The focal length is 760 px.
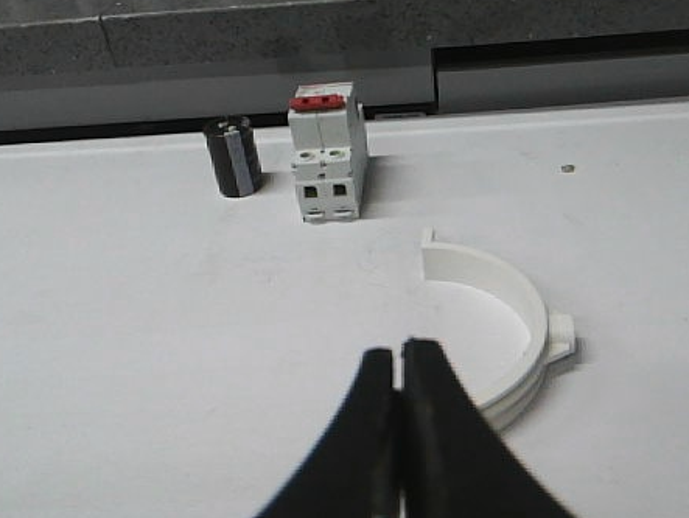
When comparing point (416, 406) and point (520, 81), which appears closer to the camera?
point (416, 406)

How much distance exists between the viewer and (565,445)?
12.16 inches

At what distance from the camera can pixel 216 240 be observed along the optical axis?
47.0 cm

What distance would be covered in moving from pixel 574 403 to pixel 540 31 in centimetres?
28.0

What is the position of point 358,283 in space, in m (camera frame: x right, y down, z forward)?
(0.008, 0.013, 0.415)

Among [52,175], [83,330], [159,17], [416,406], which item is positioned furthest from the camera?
[52,175]

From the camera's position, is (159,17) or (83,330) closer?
(83,330)

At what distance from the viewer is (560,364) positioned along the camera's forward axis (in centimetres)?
34.4

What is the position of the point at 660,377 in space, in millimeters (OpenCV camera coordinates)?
(137, 51, 330)

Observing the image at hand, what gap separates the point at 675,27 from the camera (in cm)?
48.9

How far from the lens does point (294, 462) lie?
0.33 m

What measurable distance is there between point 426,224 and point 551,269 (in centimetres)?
8.4

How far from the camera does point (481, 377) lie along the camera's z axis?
1.134 feet

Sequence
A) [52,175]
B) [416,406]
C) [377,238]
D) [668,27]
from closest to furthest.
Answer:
[416,406] < [377,238] < [668,27] < [52,175]

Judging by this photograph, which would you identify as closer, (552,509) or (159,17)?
(552,509)

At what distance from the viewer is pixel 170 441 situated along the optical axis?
345 mm

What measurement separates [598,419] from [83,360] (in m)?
0.25

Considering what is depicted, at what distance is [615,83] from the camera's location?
0.54 meters

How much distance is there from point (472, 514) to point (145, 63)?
20.86 inches

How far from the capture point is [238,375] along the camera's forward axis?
37.1 centimetres

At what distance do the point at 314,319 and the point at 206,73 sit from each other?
0.25 meters

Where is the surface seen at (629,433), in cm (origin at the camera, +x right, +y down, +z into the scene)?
(11.4, 7.0, 30.9)

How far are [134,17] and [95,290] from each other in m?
0.20
